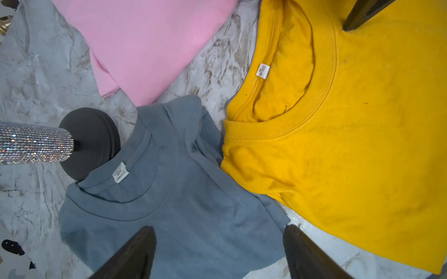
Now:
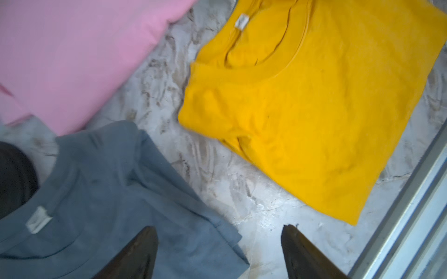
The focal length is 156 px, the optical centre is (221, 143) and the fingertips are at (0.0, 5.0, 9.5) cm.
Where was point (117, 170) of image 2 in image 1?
[184, 137]
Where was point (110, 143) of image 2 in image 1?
[179, 114]
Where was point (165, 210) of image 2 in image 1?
[219, 181]
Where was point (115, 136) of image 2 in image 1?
[184, 108]
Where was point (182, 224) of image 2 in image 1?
[232, 196]
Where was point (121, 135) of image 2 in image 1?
[189, 107]
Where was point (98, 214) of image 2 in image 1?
[163, 175]
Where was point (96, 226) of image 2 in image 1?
[161, 185]
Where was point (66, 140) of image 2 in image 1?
[144, 110]
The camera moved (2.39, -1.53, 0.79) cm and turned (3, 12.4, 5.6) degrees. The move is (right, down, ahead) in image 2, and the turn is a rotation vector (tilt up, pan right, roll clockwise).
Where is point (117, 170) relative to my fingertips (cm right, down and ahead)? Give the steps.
Same point in image 1: (184, 137)
Lens distortion: small
With the camera's turn undone = (184, 137) rotated by (-3, -12.4, -5.6) degrees = (146, 151)
Shift in x = 146 - 117 = 29 px
Pixels from centre = 146 - 221 = -75 px
Depth = (focal length × move right - pixels from centre × move ahead) / shift = (156 × 2.39 - (-75) × 0.79) / 29 = (372.84 - (-59.25)) / 29 = 432.09 / 29 = 14.9 cm
Right of the camera ≈ -9.9 cm
Down from the camera ≈ 2.4 cm
From the fingertips = (right, down, depth) - fingertips = (-9.9, 2.4, 14.9) - (0.0, 5.0, 9.5) = (-9.9, -2.6, 5.4) cm
Between the fingers? no
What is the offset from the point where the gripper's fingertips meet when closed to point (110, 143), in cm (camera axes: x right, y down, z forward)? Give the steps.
Same point in image 1: (179, 114)
Lens distortion: small
With the camera's turn undone = (179, 114) rotated by (-3, -12.4, -5.6) degrees = (138, 126)
Shift in x = 138 - 110 = 28 px
Pixels from centre = 138 - 221 = -83 px
Depth = (focal length × move right - pixels from centre × move ahead) / shift = (156 × 2.39 - (-83) × 0.79) / 28 = (372.84 - (-65.57)) / 28 = 438.41 / 28 = 15.7 cm
Right of the camera = (x - centre x) × depth / focal length = (110 - 221) × 15.7 / 156 = -11.2 cm
Down from the camera = (y - centre y) × depth / focal length = (143 - 143) × 15.7 / 156 = 0.0 cm
From the fingertips = (right, down, depth) - fingertips = (-11.2, 0.0, 15.7) - (0.0, 5.0, 9.5) = (-11.2, -5.0, 6.2) cm
Between the fingers? no
